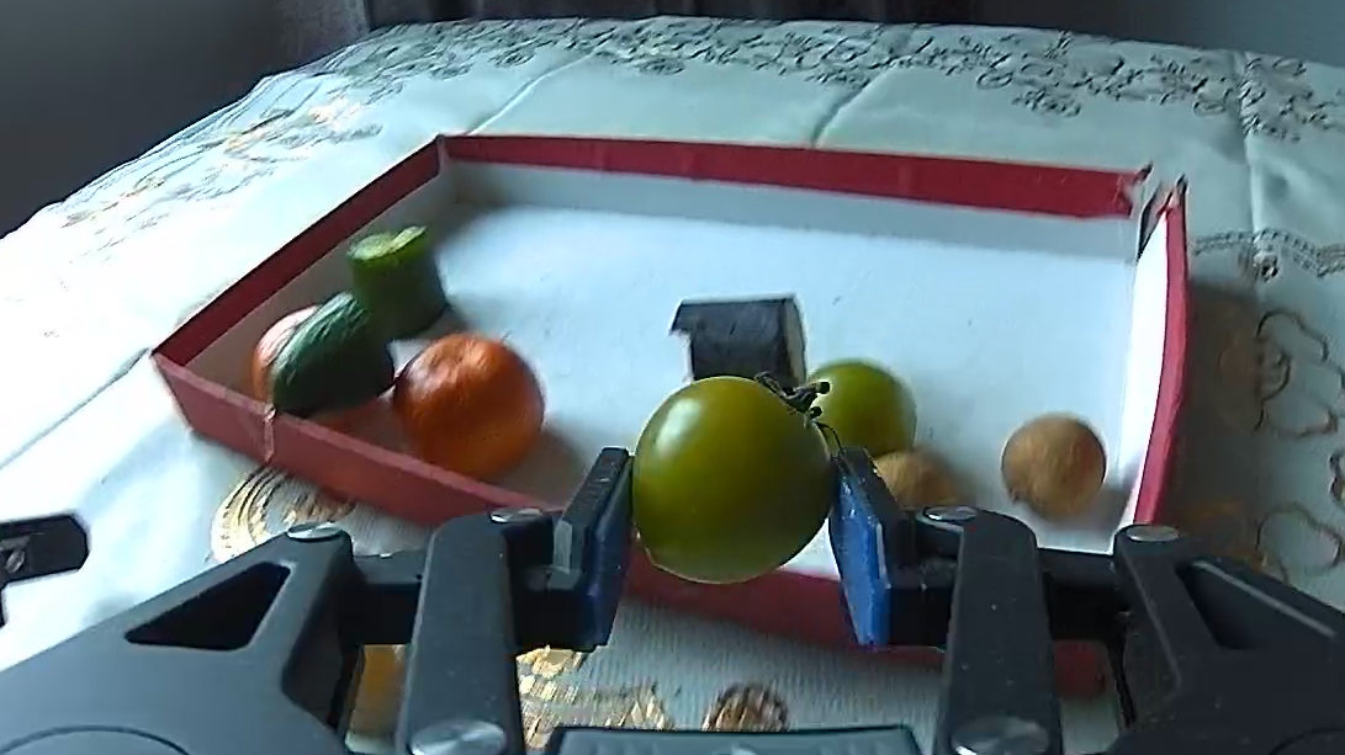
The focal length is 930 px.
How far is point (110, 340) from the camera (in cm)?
35.6
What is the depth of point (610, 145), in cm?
38.8
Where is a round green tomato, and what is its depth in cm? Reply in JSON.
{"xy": [729, 473], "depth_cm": 12.4}
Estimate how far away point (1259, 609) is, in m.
0.07
